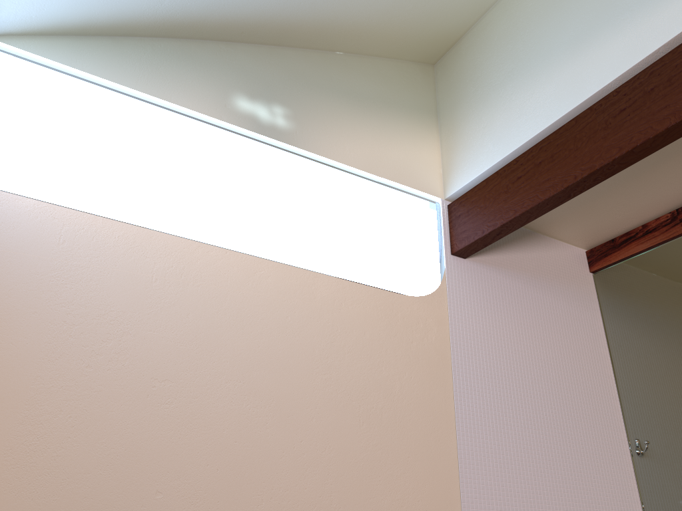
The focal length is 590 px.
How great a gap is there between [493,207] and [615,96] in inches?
25.8

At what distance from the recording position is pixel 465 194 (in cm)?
285

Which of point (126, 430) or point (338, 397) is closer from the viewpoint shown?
point (126, 430)

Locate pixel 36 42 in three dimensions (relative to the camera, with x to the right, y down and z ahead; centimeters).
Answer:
(-114, -89, 221)

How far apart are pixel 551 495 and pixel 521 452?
22cm

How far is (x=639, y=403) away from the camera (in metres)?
2.88

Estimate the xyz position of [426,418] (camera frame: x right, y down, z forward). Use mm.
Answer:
(340, 554, 2348)

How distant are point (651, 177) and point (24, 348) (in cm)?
268

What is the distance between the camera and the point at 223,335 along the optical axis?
2053mm

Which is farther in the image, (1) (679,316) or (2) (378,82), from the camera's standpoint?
(2) (378,82)

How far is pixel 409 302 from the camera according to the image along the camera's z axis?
8.37ft

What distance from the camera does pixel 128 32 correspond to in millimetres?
2417

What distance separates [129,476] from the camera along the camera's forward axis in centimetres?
173

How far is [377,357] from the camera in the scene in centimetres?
234

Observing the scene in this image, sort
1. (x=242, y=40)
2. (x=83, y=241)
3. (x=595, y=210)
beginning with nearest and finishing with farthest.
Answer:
1. (x=83, y=241)
2. (x=242, y=40)
3. (x=595, y=210)

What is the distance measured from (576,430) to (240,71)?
2.26m

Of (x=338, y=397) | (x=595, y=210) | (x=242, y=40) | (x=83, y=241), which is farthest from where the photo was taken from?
(x=595, y=210)

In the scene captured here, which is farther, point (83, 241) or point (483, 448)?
point (483, 448)

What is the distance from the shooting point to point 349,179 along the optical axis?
2.78 m

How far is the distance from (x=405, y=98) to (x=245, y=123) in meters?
1.05

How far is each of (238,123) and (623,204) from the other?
1931mm

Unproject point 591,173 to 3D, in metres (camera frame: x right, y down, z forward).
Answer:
(0.93, -0.39, 2.19)

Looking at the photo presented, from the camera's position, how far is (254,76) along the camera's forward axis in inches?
106
